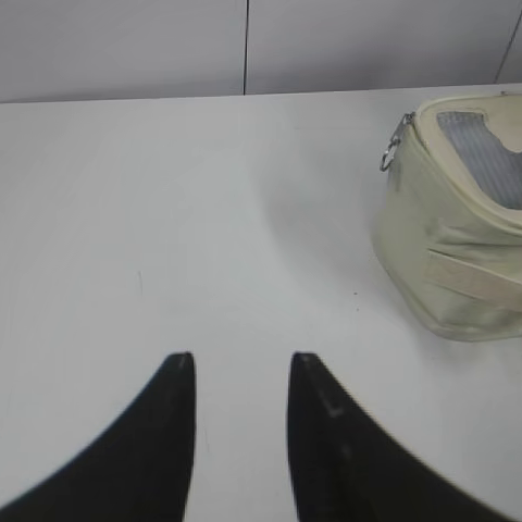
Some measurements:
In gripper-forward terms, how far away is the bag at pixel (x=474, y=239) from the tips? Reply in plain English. I'd say 10.0 inches.
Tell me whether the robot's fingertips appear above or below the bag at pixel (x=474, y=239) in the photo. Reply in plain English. In the photo, the robot's fingertips are below the bag at pixel (x=474, y=239).
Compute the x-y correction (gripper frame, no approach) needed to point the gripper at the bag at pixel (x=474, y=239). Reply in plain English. It's 6.6 inches right and 2.2 inches down in the gripper's frame.
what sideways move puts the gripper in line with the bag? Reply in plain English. About 6.6 inches right, I think.
